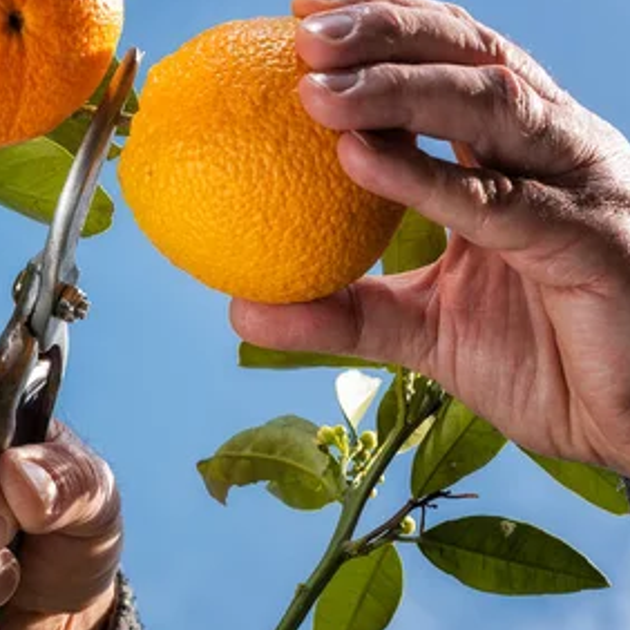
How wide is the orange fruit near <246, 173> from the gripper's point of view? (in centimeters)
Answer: 8.1 cm
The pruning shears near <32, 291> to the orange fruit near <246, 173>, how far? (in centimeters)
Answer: 11.5 cm
